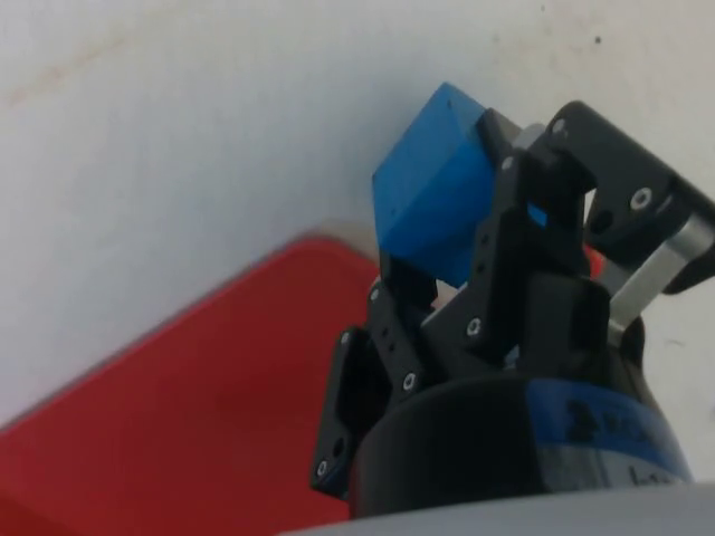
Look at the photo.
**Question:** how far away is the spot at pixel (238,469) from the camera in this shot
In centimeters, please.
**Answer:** 48.7 cm

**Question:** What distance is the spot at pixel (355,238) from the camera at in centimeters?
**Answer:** 37.1 cm

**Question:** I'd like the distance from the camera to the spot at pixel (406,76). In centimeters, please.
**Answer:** 31.6 cm

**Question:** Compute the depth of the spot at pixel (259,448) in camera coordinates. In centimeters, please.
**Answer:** 47.4 cm

